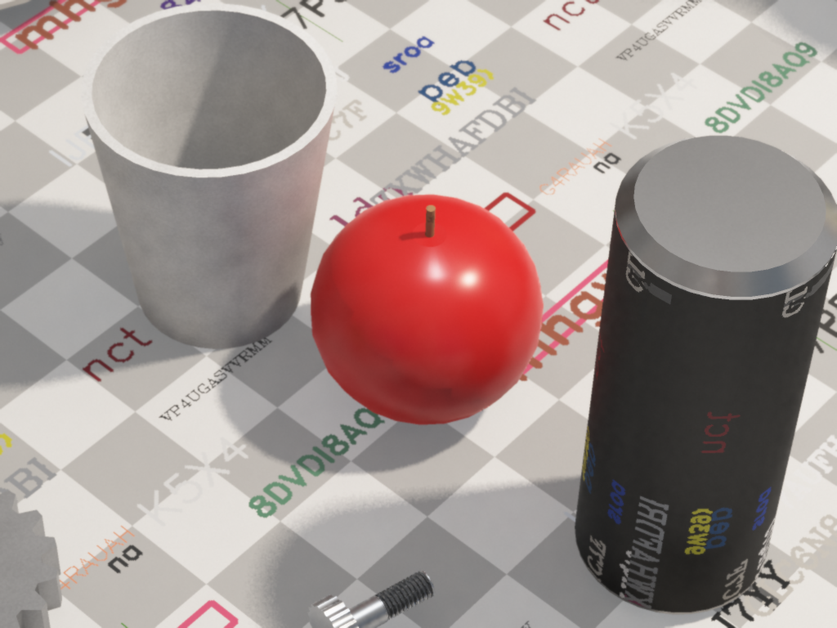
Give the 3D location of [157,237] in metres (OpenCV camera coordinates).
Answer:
(-0.072, -0.021, 0.658)

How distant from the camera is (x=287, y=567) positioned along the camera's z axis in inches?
25.44

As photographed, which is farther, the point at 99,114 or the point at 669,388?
the point at 99,114

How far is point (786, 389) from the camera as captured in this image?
575 millimetres

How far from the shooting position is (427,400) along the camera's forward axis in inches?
25.55

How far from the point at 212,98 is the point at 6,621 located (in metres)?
0.170

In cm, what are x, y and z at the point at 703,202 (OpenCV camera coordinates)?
(6.7, -2.6, 55.5)

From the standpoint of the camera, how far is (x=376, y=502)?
0.662m

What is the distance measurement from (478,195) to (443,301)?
111 mm

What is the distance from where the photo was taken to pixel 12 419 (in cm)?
67.8

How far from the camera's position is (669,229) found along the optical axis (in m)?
0.549

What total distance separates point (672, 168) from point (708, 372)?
49 millimetres

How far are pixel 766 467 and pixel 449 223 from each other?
0.115m

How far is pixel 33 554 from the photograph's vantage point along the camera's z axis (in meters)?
0.630

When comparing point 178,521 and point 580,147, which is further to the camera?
point 580,147

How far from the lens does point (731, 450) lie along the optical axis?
0.583 m

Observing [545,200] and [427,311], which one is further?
[545,200]
